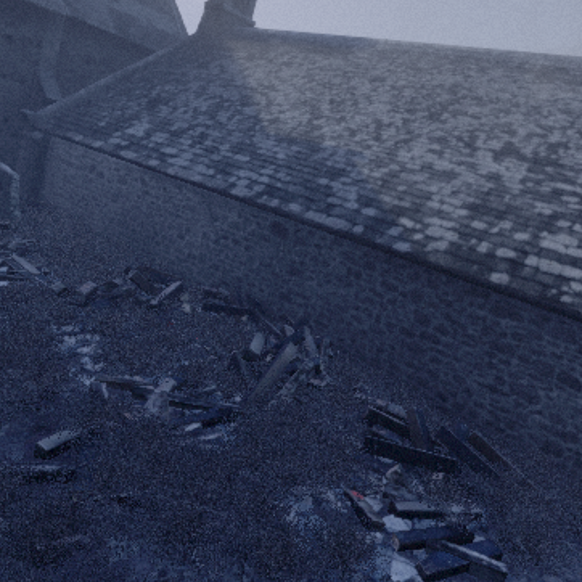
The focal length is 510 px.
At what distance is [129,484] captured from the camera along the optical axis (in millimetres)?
6033

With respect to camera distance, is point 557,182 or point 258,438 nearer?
point 258,438

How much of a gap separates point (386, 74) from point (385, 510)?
13.2 m

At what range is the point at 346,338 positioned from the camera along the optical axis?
1116 centimetres

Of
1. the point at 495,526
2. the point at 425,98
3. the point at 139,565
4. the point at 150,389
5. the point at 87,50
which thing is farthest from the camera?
the point at 87,50

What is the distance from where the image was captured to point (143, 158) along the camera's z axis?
50.9 feet

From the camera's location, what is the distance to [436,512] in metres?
6.53

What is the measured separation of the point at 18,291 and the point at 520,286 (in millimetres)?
9083

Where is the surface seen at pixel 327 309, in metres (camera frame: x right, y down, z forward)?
(0.85, 0.36, 11.47)

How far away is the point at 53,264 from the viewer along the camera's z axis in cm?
1305

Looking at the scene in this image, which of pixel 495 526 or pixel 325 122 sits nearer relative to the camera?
pixel 495 526

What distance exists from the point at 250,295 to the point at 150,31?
17.1m

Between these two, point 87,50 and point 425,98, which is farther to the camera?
point 87,50

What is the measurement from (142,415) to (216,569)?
93.5 inches

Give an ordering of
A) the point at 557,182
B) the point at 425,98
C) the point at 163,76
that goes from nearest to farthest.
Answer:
the point at 557,182, the point at 425,98, the point at 163,76

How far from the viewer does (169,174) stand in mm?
14611

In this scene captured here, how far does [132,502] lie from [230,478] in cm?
102

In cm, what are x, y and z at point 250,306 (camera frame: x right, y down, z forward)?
(-93, 30, 1297)

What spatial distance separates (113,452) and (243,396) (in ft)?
8.56

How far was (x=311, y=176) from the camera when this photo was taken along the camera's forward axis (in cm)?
1265

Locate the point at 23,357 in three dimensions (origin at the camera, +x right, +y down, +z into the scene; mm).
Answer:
(-3683, 867, 7933)

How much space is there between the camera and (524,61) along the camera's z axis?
555 inches

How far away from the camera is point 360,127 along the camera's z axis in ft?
44.6
